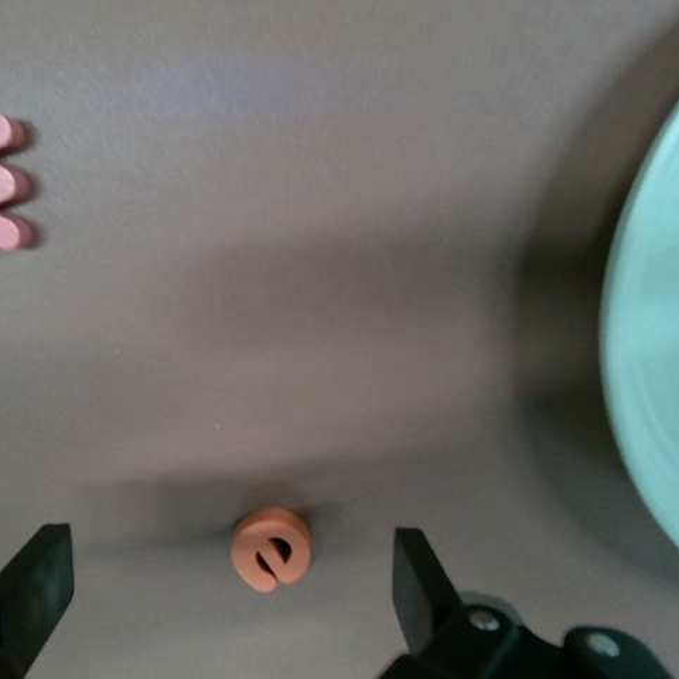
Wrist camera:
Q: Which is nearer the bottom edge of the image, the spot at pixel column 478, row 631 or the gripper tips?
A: The spot at pixel column 478, row 631
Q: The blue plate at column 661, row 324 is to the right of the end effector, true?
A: Yes
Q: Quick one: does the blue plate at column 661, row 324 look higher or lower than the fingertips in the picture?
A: Higher
